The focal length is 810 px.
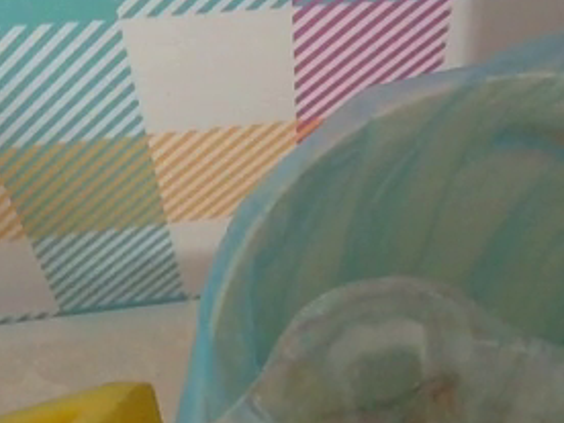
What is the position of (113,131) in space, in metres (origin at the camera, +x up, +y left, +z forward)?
(0.047, 0.095, 0.482)

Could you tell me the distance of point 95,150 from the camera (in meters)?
0.492

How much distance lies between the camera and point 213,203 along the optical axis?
1.789 ft

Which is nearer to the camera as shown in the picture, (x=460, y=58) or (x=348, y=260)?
(x=348, y=260)

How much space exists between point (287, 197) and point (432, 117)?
7.3 cm

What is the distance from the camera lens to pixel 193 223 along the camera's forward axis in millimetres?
559

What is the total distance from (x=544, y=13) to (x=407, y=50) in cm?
8.2

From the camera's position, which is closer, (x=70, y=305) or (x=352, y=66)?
(x=352, y=66)

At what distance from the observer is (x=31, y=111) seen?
462 mm

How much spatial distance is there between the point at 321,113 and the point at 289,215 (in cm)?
20.9

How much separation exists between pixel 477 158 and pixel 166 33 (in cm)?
18.1

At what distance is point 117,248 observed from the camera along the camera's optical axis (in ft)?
1.881

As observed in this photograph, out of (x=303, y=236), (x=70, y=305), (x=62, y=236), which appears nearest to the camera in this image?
(x=303, y=236)

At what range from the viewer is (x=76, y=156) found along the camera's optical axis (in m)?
0.495

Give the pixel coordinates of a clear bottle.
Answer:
(426,413)

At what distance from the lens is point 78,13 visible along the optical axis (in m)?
0.410

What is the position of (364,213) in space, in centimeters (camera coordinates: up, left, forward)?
(-0.1, -3.2, 31.1)

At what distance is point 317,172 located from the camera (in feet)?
0.962
